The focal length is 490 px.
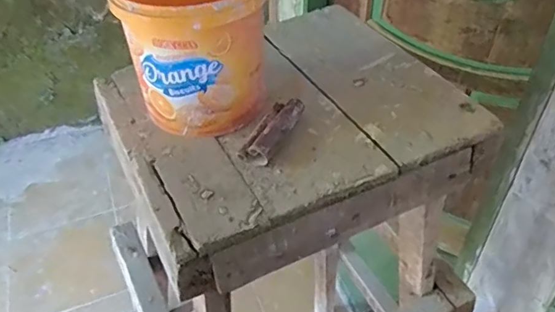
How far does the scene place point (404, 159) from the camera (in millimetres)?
514

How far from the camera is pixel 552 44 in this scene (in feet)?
2.08

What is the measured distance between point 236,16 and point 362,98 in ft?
0.68

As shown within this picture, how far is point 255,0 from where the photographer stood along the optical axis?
1.544ft

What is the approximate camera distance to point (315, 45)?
0.69 metres

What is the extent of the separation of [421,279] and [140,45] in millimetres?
531

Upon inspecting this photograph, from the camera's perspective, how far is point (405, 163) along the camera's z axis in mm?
510

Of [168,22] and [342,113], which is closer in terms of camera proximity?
[168,22]

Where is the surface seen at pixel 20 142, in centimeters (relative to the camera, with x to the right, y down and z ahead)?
(-107.6, -5.7, 205.6)

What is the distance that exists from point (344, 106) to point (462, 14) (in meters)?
0.79

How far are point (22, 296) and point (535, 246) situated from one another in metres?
1.54

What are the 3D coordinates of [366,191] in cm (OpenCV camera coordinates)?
(9.2, 3.6, 50.6)

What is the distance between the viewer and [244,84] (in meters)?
0.54

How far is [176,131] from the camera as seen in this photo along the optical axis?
553 millimetres

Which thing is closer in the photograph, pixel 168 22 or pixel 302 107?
pixel 168 22

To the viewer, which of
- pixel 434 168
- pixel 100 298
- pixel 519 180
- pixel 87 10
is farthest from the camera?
pixel 87 10

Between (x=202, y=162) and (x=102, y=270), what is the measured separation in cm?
137.4

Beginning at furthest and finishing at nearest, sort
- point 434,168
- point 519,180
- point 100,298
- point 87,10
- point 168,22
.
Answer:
point 87,10, point 100,298, point 519,180, point 434,168, point 168,22

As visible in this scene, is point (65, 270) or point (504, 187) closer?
point (504, 187)

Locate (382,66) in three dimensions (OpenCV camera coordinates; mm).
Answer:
(137, -117, 639)

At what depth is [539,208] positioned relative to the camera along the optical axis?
73.1 cm

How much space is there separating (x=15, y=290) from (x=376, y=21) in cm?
143.7

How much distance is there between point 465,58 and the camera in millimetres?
1279
